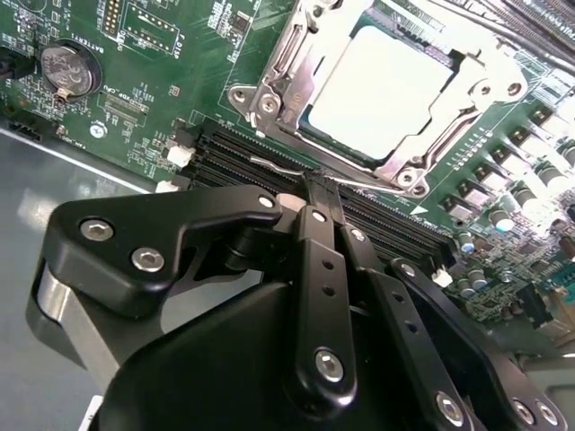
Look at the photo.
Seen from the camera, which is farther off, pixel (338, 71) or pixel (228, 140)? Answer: Pixel (228, 140).
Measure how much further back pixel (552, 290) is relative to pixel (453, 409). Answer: 13.5 cm.
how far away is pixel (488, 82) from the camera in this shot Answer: 13.2 cm.
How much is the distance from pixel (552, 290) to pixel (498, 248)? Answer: 4.7 cm.
